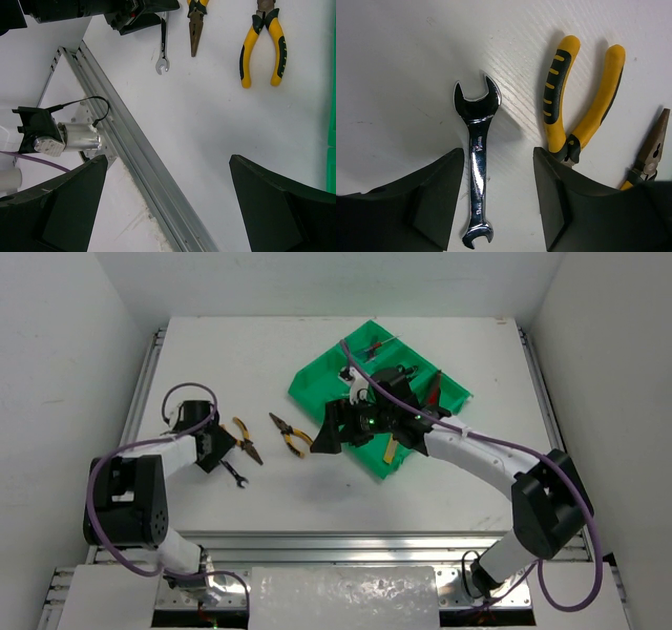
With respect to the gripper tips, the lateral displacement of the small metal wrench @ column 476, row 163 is 1.6 cm to the left.
